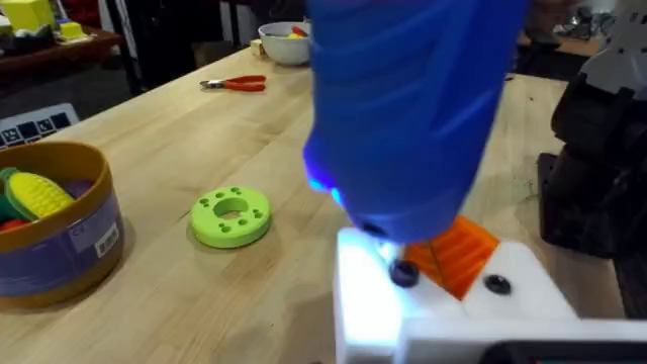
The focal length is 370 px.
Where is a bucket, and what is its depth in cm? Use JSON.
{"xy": [51, 243], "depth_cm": 28.9}
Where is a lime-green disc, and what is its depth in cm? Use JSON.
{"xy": [232, 214], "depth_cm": 42.7}
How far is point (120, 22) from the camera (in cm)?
247.0
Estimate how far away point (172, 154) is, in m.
0.542
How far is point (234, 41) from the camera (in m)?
2.467
